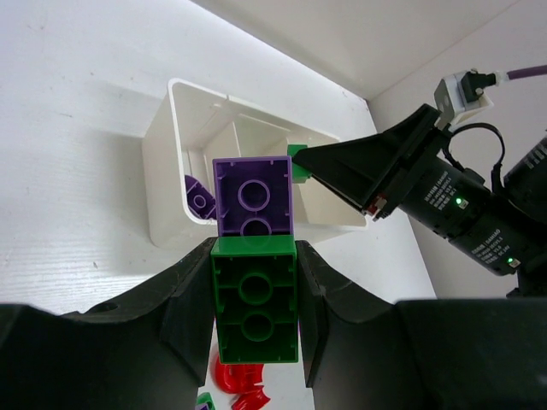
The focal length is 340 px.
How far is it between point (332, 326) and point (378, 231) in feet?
2.046

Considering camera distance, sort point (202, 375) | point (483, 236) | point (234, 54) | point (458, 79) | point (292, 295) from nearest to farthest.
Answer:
point (202, 375), point (292, 295), point (483, 236), point (458, 79), point (234, 54)

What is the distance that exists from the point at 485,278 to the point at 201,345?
0.759 metres

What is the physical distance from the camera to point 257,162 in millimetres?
139

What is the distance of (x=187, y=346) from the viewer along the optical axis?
8.8cm

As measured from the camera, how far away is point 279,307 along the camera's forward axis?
0.429 feet

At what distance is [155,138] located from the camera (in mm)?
320

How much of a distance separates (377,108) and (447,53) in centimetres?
20.5

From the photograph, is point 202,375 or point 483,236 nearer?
point 202,375

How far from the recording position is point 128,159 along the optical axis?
34.3cm

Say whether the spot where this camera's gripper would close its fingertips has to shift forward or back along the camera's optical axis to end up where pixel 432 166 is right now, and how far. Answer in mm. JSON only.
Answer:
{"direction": "forward", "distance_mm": 128}

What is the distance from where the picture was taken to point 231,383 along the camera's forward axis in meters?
0.316

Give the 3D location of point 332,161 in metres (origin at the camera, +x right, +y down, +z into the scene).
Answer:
(0.051, -0.043, 0.301)

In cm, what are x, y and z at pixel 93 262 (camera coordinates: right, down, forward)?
(-15.5, 4.5, 28.3)

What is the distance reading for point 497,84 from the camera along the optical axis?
276mm

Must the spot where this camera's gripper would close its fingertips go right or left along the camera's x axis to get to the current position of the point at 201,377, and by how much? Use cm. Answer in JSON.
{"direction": "left", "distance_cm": 1.7}

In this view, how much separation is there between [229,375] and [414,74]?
832mm

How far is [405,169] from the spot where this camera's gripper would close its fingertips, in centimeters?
17.8

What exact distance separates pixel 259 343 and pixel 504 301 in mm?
112

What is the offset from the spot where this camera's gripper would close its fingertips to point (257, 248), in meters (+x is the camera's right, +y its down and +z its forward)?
(-0.001, -0.002, -0.022)

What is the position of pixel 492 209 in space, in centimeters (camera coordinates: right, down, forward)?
(17.4, 0.0, 26.4)

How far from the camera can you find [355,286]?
9.1 cm

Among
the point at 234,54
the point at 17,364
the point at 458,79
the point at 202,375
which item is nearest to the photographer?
the point at 17,364

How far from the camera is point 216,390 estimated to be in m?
0.313

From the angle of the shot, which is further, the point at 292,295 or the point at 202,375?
the point at 292,295

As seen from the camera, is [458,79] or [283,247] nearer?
[283,247]

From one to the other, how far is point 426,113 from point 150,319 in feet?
0.888
